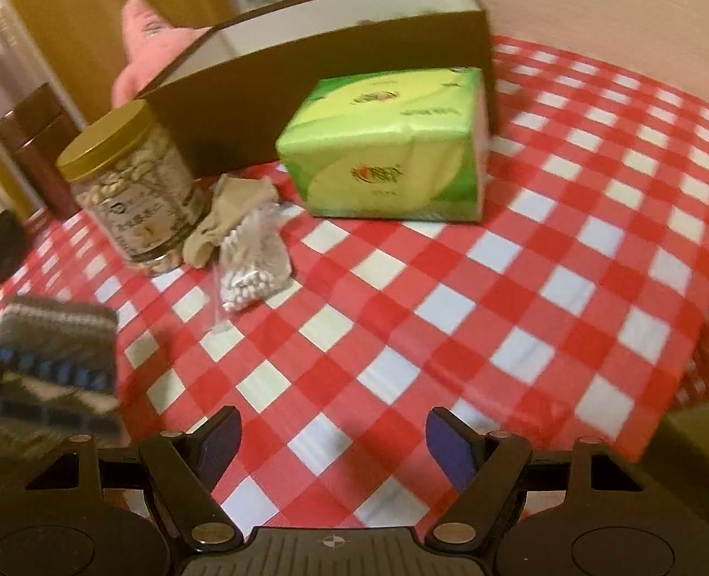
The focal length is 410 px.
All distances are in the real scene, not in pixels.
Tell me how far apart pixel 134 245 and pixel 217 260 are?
7.6 cm

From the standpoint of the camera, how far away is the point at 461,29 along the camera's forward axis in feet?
0.880

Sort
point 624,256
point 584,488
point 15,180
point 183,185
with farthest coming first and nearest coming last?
point 15,180
point 183,185
point 624,256
point 584,488

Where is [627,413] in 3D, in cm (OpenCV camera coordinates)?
(14.3, 6.2, 17.3)

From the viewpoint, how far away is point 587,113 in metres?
0.333

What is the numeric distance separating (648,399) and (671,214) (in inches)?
6.04

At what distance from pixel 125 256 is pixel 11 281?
0.302 m

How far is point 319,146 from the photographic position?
26.0cm

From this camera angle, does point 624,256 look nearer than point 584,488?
No

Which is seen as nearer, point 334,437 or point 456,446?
point 456,446

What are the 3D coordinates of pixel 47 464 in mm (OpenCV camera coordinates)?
(-65, 37, 64)

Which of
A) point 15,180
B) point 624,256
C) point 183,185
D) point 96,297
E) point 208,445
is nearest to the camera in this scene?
point 208,445

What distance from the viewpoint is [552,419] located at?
0.184 meters

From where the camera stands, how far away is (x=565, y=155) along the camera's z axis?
0.302m

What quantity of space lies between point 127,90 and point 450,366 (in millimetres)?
583

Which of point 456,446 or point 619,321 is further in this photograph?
point 619,321

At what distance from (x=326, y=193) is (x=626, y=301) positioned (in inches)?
8.50

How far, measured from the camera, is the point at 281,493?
0.649 feet

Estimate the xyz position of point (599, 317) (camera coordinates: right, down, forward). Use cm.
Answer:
(14.3, 1.5, 21.0)

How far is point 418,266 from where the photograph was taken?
27.1cm

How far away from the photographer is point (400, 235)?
11.49 inches

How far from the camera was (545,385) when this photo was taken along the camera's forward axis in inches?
7.76

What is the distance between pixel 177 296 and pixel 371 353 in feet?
0.587
